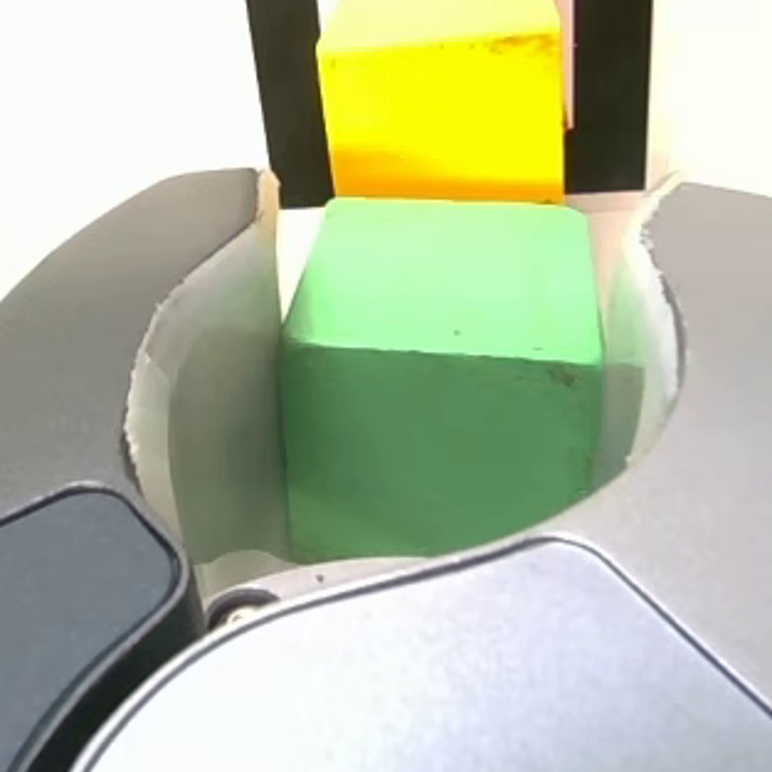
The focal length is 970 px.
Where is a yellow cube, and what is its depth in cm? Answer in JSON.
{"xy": [437, 72], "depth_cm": 16.2}
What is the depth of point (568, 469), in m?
0.112
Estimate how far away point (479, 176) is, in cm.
16.9
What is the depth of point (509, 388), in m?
0.109
